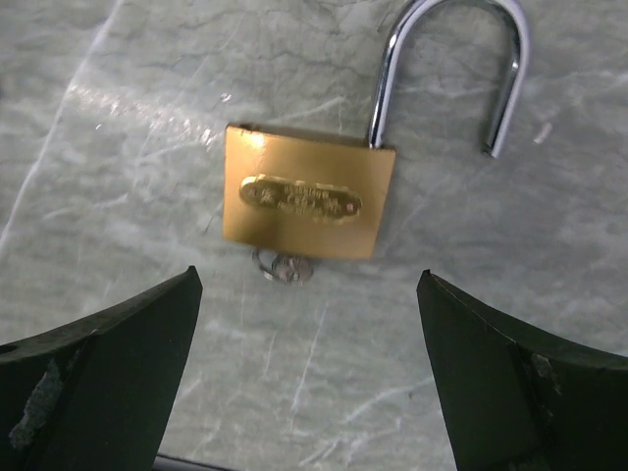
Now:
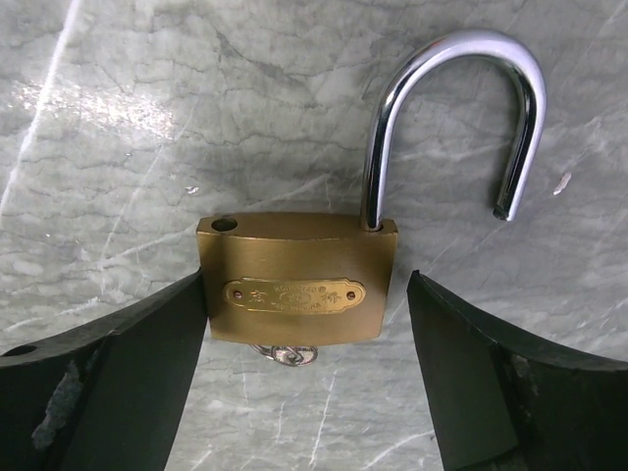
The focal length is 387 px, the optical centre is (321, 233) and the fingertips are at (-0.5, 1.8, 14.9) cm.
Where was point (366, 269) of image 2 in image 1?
[365, 183]
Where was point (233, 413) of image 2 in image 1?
[227, 337]
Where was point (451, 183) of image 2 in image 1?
[446, 119]
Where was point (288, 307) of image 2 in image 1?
[293, 210]
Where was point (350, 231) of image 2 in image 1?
[356, 145]
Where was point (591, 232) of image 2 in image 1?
[567, 185]
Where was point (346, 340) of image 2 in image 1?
[341, 257]
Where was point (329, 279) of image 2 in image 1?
[333, 185]
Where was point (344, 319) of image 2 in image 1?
[342, 233]
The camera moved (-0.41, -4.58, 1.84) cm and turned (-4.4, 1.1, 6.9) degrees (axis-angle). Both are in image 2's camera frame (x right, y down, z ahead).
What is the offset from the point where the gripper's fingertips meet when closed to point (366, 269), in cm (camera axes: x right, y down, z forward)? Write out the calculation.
In image 1: (365, 183)
Lens distortion: small
Corrected for the turn = (365, 183) rotated by (4.4, -1.1, -6.9) degrees = (350, 148)
Parallax in y = 148 − 269 = -121 px
Pixels from centre = 148 − 233 = -85 px
Depth = (focal length × move down − pixels from centre × move ahead) ÷ parallax = (387 × (-4.58) − (-85) × 1.84) ÷ (-121) = (-1772.46 − (-156.4)) ÷ (-121) = -1616.06 ÷ (-121) = 13.4 cm
Right of the camera = (x − centre x) × depth ÷ focal length = (366 − 321) × 13.4 ÷ 387 = 1.6 cm
Down from the camera = (y − centre y) × depth ÷ focal length = (269 − 233) × 13.4 ÷ 387 = 1.2 cm
Offset = (right, down, depth) − fingertips = (1.6, 1.2, 13.4) − (-0.5, 1.8, 14.9) = (2.1, -0.6, -1.5) cm
Is that point where the fingertips would close? maybe
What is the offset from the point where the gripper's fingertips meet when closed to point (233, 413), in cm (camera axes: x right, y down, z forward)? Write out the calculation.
In image 1: (227, 337)
Lens distortion: small
Corrected for the turn = (227, 337) rotated by (4.4, -1.1, -6.9) degrees = (232, 317)
Parallax in y = 317 − 413 = -96 px
Pixels from centre = 317 − 233 = 84 px
Depth = (focal length × move down − pixels from centre × move ahead) ÷ parallax = (387 × (-4.58) − 84 × 1.84) ÷ (-96) = (-1772.46 − 154.56) ÷ (-96) = -1927.02 ÷ (-96) = 20.1 cm
Right of the camera = (x − centre x) × depth ÷ focal length = (233 − 321) × 20.1 ÷ 387 = -4.6 cm
Down from the camera = (y − centre y) × depth ÷ focal length = (413 − 233) × 20.1 ÷ 387 = 9.3 cm
Offset = (right, down, depth) − fingertips = (-4.6, 9.3, 20.1) − (-0.5, 1.8, 14.9) = (-4.1, 7.5, 5.2) cm
Is that point where the fingertips would close? no
